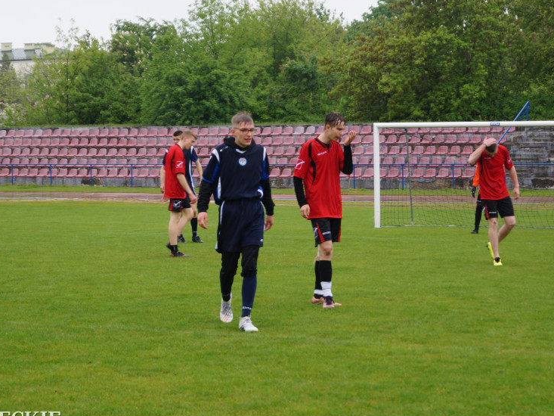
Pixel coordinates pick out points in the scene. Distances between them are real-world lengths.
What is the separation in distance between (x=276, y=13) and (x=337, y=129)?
58.4 m

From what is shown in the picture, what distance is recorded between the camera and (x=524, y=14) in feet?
139

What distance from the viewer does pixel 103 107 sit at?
170 ft

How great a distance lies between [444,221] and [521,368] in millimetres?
14153

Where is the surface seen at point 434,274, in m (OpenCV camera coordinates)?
(2.23, 0.94, 10.34)

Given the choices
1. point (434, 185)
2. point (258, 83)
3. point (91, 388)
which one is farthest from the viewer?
point (258, 83)

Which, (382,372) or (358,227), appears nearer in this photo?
(382,372)

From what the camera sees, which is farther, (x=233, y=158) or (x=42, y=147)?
(x=42, y=147)

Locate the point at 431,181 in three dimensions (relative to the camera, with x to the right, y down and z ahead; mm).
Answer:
(6275, -1069, 29568)

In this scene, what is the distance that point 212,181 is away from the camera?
7.14 m

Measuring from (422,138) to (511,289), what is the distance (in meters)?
23.4

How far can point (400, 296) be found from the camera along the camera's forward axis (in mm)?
8693

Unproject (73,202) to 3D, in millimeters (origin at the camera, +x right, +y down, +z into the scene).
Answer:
(-7994, -222, 27929)

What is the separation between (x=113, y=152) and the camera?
38.2 metres

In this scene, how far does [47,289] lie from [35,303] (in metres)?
0.91

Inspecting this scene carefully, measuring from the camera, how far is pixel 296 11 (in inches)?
2567

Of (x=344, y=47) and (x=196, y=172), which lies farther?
(x=344, y=47)

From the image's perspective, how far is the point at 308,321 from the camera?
7.37 meters

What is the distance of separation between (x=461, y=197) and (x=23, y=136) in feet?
87.2

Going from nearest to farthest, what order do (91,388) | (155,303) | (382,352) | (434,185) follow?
1. (91,388)
2. (382,352)
3. (155,303)
4. (434,185)

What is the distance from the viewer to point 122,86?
52.9m

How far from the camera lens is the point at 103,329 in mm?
6993

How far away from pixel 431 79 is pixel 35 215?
915 inches
